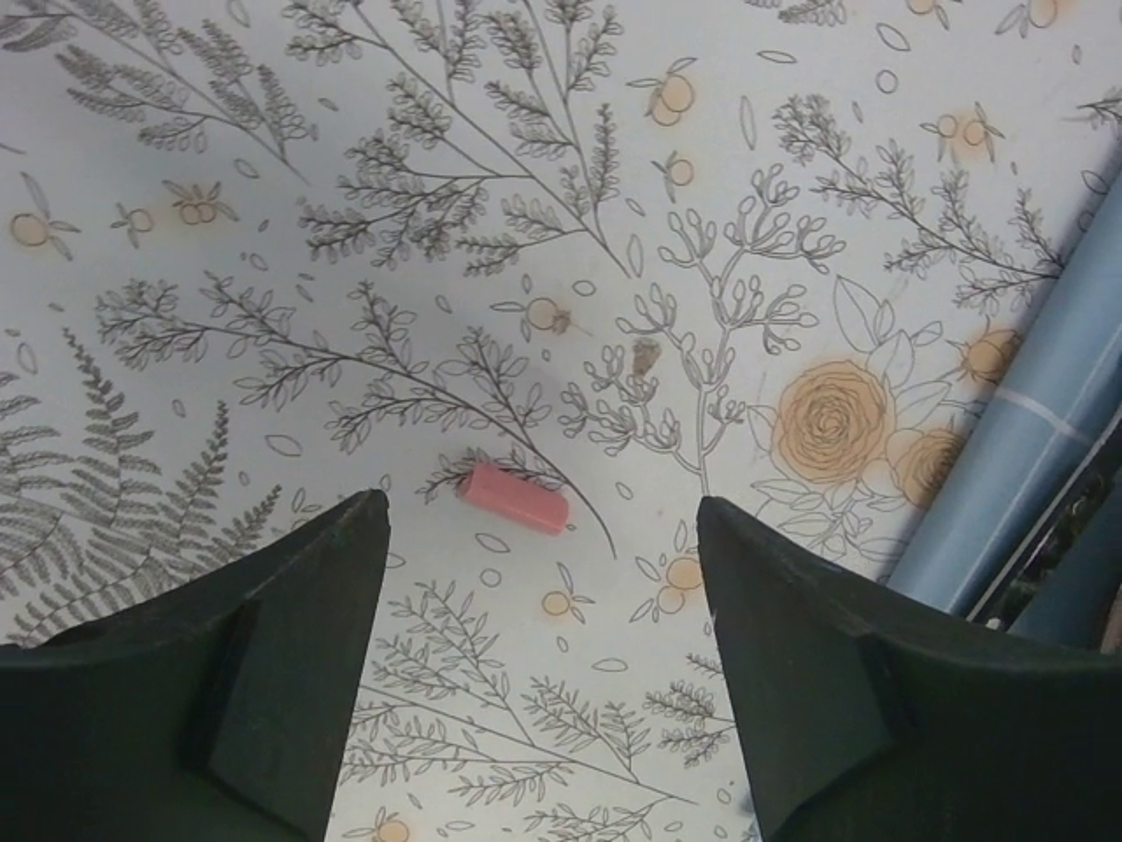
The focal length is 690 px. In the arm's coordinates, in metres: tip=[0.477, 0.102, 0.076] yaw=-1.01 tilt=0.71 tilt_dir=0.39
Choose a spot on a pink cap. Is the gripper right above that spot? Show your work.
Pink cap: pixel (539, 507)
Where the gripper would land: (516, 454)
Error right in the image ≈ 0.007 m
Error up in the image ≈ -0.016 m
Image right, in the arm's axes = (cos(yaw), sin(yaw)) = (cos(-1.01), sin(-1.01)) = (0.532, -0.847)
Image up, in the arm's axes = (-sin(yaw), cos(yaw)) = (0.847, 0.532)
Move = error right × image right + error up × image up = 0.007 × (0.532, -0.847) + (-0.016) × (0.847, 0.532) = (-0.010, -0.014) m
Target = tip + move = (0.477, 0.102) + (-0.010, -0.014) = (0.467, 0.088) m
Distance to move = √((-0.010)² + (-0.014)²) = 0.017 m
Lined up (within 0.02 m)? 0.017 < 0.02, so yes
